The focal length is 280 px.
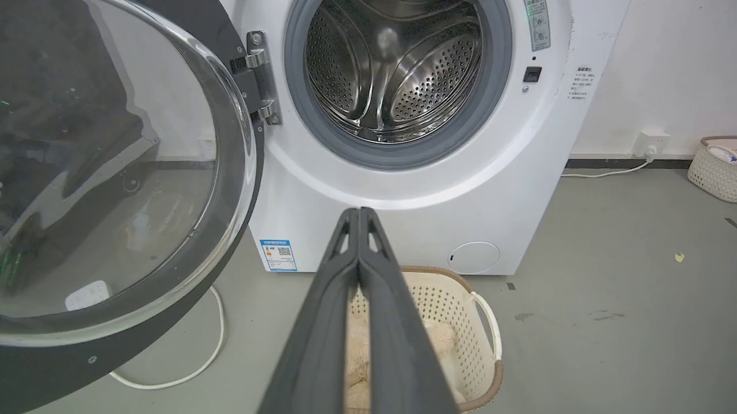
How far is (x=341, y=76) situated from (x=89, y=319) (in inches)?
28.04

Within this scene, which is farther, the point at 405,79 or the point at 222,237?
the point at 405,79

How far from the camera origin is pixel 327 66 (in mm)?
750

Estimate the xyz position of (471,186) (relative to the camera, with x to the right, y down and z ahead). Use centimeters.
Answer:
(19.6, -2.5, 52.1)

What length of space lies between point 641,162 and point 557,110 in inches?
38.30

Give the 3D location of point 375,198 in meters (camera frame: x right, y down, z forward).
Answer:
(0.020, -0.004, 0.563)

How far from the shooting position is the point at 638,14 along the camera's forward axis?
2.510ft

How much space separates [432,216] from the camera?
564 millimetres

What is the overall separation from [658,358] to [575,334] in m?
0.16

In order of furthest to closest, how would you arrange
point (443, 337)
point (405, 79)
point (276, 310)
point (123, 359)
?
point (405, 79), point (276, 310), point (443, 337), point (123, 359)

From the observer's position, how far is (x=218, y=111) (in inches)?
11.53

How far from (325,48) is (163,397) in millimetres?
837

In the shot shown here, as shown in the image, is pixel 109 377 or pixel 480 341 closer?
pixel 480 341

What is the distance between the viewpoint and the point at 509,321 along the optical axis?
2.004ft

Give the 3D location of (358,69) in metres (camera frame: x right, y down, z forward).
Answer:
(-0.019, -0.355, 0.760)

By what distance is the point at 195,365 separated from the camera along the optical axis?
55.4 cm

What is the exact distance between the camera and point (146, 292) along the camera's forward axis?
0.898 feet

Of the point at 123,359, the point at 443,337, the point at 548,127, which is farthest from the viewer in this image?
the point at 443,337

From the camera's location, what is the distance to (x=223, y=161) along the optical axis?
0.33m

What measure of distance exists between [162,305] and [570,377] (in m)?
0.68

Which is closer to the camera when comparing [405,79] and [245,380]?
[245,380]

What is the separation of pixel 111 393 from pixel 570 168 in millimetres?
1494

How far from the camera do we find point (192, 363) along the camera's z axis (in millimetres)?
558
